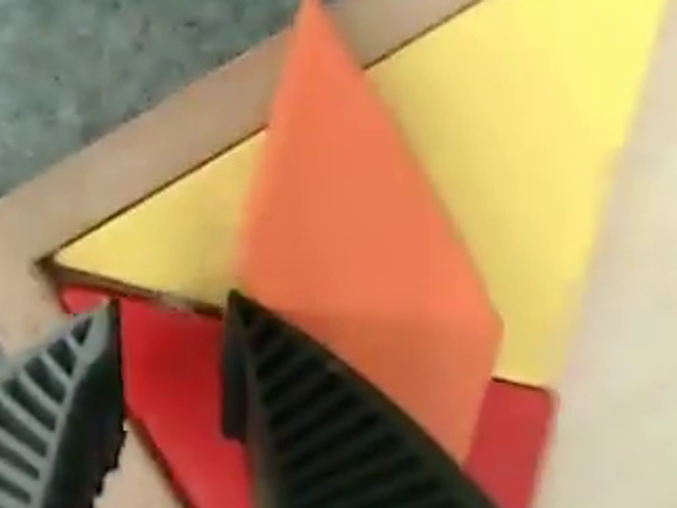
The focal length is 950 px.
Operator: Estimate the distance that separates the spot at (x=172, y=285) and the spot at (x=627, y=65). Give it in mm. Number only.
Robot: 63
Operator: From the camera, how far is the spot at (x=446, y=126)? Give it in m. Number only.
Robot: 0.122
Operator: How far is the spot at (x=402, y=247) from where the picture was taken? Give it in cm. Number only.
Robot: 12.1
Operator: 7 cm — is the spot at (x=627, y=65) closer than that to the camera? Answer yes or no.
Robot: no
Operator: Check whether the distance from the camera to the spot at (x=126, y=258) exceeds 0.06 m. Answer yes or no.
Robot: yes
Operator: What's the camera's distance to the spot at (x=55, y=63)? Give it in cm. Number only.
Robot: 11.9
